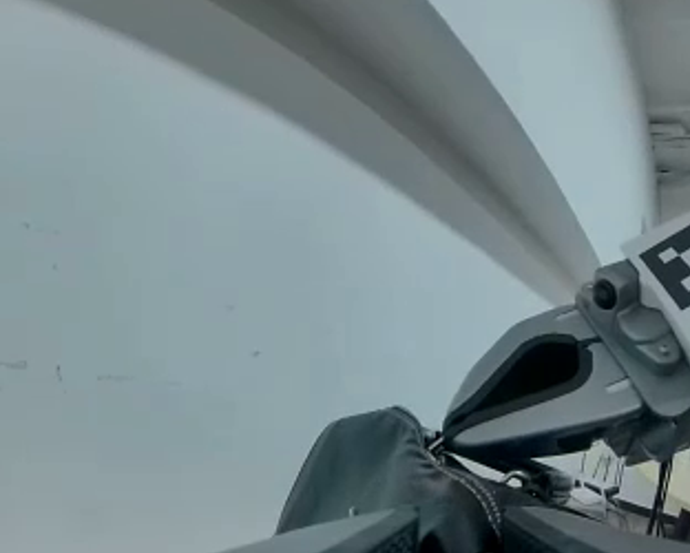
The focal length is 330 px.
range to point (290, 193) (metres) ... 0.433
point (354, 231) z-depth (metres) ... 0.485
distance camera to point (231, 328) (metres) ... 0.396
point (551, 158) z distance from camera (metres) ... 0.546
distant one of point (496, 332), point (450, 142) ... point (496, 332)
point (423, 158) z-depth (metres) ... 0.550
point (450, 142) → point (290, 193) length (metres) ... 0.311
